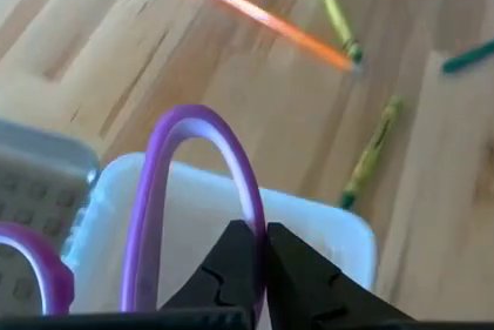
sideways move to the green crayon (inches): right by 3.0
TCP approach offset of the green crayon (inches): 5.3
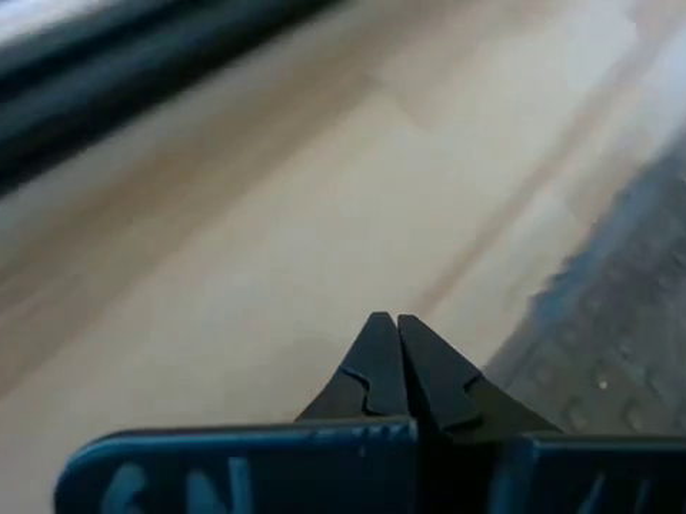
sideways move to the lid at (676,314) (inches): right by 4.3
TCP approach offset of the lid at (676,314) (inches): 2.4
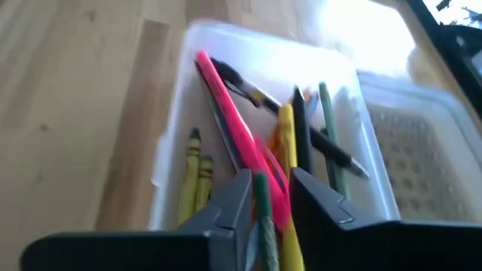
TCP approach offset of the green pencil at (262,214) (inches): 0.3
